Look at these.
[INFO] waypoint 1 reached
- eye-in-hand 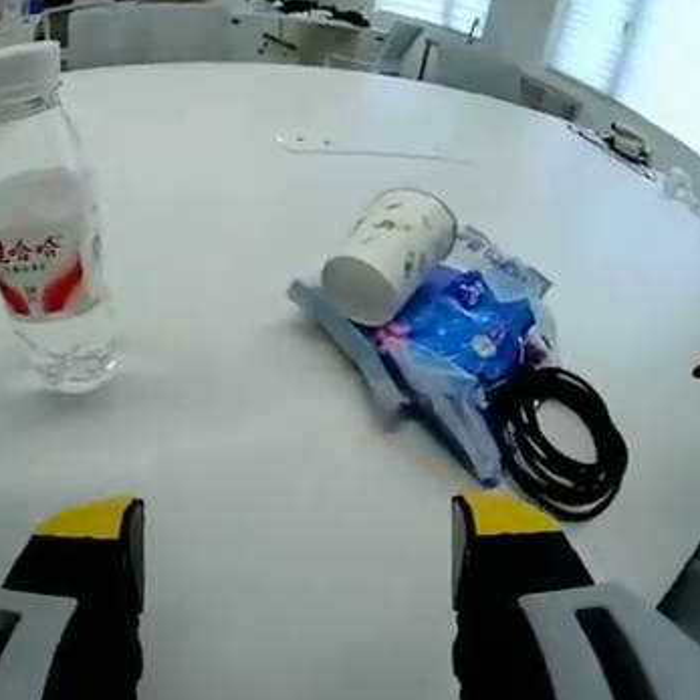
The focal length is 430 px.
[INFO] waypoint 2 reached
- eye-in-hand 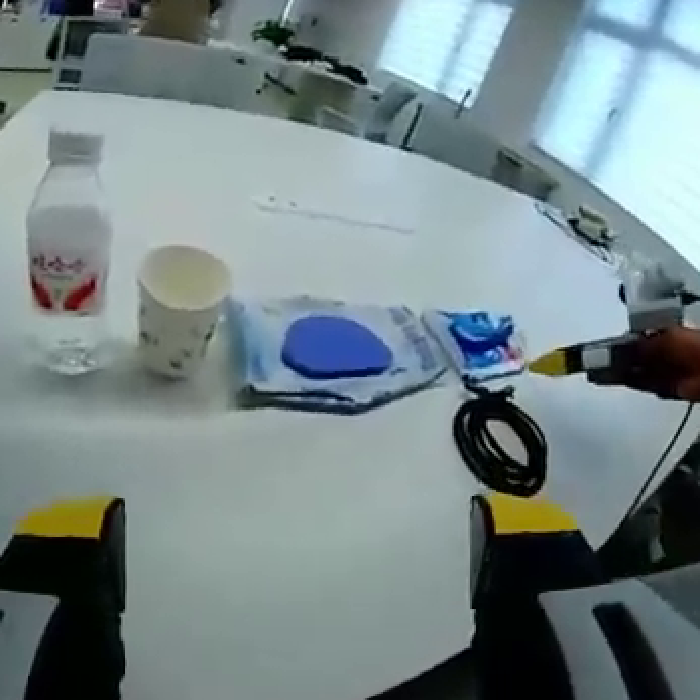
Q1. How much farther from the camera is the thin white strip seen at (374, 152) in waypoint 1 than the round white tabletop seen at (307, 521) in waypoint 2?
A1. 282 millimeters

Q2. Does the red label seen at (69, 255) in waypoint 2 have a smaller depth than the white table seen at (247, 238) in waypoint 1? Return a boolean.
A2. True

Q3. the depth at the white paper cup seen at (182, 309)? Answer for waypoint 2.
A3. ~256 millimeters

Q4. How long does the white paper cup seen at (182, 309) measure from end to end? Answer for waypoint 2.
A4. ~95 millimeters

